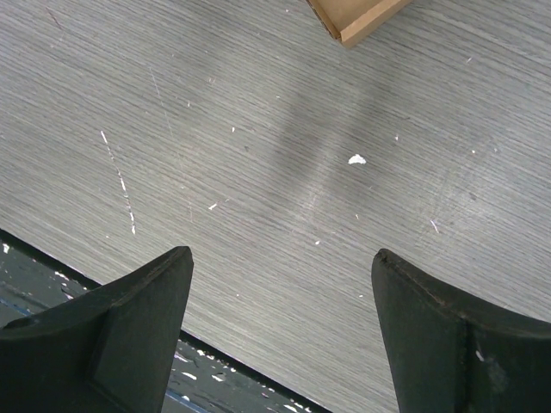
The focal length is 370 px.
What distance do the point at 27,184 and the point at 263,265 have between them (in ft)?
0.671

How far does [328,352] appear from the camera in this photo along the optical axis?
0.927ft

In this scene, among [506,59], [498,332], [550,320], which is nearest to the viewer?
[498,332]

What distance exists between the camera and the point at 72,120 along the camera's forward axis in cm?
27.8

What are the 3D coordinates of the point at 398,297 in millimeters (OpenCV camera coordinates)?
(38, 28, 113)

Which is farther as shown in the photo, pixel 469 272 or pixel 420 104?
pixel 469 272

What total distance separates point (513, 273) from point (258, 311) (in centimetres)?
17.8

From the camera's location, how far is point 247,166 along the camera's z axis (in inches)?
10.00

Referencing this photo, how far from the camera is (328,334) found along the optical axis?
10.93 inches

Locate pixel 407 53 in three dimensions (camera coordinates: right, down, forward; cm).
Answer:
(7.5, -8.7, 20.9)

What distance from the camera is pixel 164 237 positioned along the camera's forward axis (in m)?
0.289

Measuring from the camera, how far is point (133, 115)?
10.40 inches

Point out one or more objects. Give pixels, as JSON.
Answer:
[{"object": "box", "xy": [357, 15]}]

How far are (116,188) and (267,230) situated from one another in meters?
0.121

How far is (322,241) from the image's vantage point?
0.257 m

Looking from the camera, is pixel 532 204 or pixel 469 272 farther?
pixel 469 272

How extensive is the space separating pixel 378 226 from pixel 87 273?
24.4cm

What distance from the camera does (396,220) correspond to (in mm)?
239
